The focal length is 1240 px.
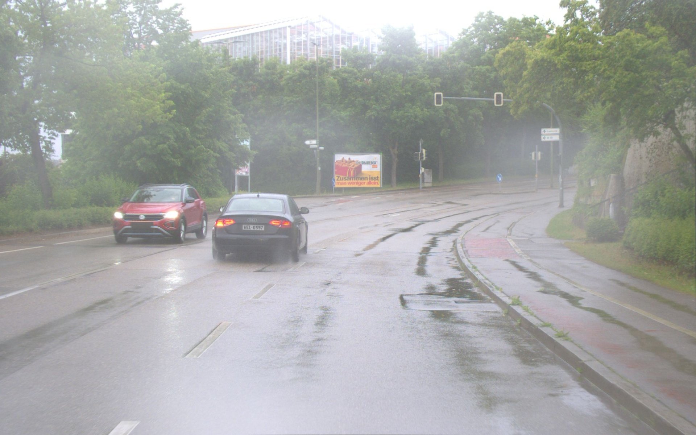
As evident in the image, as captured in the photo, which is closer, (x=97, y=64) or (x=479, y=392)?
(x=479, y=392)

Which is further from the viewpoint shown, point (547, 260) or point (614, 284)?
point (547, 260)

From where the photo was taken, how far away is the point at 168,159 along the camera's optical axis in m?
48.4

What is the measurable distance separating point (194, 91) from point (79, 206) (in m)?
11.0

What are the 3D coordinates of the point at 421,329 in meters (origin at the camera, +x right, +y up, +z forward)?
(0.83, -1.27, 13.65)

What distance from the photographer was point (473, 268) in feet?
79.4

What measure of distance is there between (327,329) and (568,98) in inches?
400

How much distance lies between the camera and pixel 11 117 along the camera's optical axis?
33.2 meters

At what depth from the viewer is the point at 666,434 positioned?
25.7 feet

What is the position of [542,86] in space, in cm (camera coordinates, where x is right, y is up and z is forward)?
(349, 224, 2204)

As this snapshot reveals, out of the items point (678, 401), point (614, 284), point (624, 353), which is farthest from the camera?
point (614, 284)

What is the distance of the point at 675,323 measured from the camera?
1332cm

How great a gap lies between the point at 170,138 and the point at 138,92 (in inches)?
435

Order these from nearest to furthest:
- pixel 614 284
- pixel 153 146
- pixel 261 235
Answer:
pixel 614 284, pixel 261 235, pixel 153 146

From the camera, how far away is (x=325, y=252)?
1119 inches

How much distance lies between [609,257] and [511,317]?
1067cm

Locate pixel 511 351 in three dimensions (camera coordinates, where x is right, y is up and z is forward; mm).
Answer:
(1598, -1323, 11949)

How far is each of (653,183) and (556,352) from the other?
58.8 ft

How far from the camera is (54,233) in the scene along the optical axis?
33.5 m

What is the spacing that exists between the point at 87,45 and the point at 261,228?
49.1 ft

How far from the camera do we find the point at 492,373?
10.4m

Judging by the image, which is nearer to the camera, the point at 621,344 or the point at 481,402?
the point at 481,402

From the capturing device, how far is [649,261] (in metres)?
24.0
